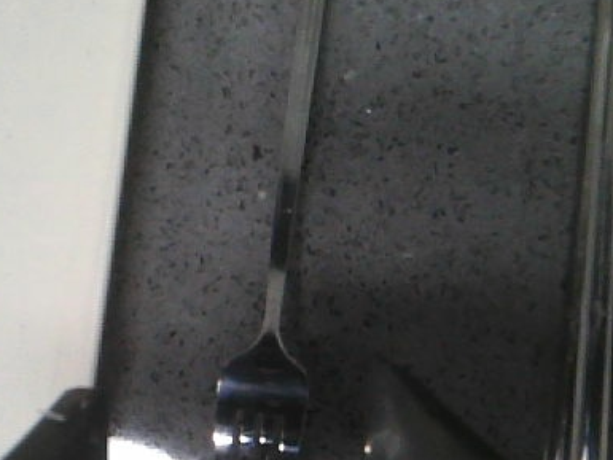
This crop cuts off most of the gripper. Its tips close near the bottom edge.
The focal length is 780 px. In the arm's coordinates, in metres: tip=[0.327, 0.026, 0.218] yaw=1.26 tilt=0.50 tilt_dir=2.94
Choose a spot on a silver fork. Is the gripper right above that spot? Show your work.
Silver fork: pixel (284, 230)
Spot straight below the gripper: (267, 392)
Gap right in the picture ≈ 0.006 m
Gap up in the picture ≈ 0.046 m
Picture right, in the arm's axes = (cos(yaw), sin(yaw)) = (cos(1.26), sin(1.26)) = (0.306, 0.952)
Picture up, in the arm's axes = (-sin(yaw), cos(yaw)) = (-0.952, 0.306)
Move = gap right · picture right + gap up · picture up = 0.006 · (0.306, 0.952) + 0.046 · (-0.952, 0.306) = (-0.042, 0.020) m
Target = tip + move = (0.327, 0.026) + (-0.042, 0.020) = (0.285, 0.046) m
Distance to move = √((-0.042)² + 0.020²) = 0.047 m
Lined up (within 0.02 m)? 0.047 ≥ 0.02, so no
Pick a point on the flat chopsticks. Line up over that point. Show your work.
Flat chopsticks: pixel (597, 198)
Spot straight below the gripper: (267, 392)
Gap right in the picture ≈ 0.094 m
Gap up in the picture ≈ 0.052 m
Picture right, in the arm's axes = (cos(yaw), sin(yaw)) = (cos(1.26), sin(1.26)) = (0.306, 0.952)
Picture up, in the arm's axes = (-sin(yaw), cos(yaw)) = (-0.952, 0.306)
Move = gap right · picture right + gap up · picture up = 0.094 · (0.306, 0.952) + 0.052 · (-0.952, 0.306) = (-0.021, 0.105) m
Target = tip + move = (0.327, 0.026) + (-0.021, 0.105) = (0.306, 0.131) m
Distance to move = √((-0.021)² + 0.105²) = 0.107 m
Lined up before moving (within 0.02 m)? 0.107 ≥ 0.02, so no
